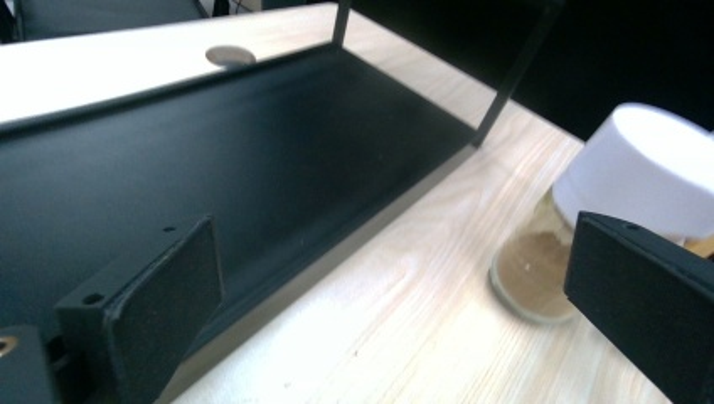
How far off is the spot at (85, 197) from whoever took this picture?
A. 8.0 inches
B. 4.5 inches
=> A
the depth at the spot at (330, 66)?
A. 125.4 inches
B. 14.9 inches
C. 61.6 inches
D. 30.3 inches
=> B
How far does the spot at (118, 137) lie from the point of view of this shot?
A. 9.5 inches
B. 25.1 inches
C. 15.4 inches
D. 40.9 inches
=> A
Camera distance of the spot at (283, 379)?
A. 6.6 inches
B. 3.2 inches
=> A
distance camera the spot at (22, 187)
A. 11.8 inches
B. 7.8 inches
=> B
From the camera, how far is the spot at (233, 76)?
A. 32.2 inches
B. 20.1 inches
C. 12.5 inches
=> C
